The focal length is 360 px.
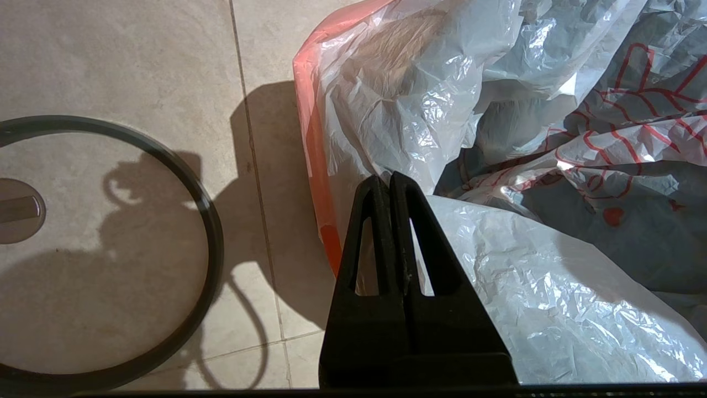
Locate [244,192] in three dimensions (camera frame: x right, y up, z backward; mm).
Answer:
(-114, 12, -376)

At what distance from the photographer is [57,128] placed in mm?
326

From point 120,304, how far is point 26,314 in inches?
2.94

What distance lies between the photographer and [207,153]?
14.34 inches

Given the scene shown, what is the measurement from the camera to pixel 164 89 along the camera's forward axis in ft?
1.150

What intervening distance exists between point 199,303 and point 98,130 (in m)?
0.192

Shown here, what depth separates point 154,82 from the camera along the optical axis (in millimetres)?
348

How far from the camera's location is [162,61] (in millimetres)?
349

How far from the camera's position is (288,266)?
0.390 meters

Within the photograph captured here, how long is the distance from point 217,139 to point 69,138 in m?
0.128

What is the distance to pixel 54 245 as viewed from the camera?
0.330 meters

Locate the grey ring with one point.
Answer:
(212,231)

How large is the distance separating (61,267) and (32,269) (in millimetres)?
22

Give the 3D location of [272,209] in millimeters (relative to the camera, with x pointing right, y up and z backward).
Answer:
(-87, -6, -385)

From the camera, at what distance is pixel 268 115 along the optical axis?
0.379 metres
